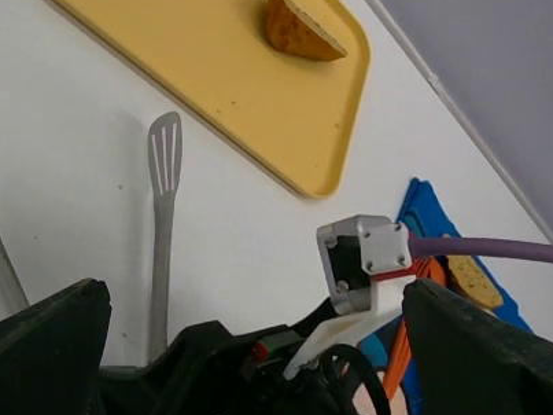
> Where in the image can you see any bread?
472,282
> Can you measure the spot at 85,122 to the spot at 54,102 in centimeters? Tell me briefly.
About 2 cm, straight-line.
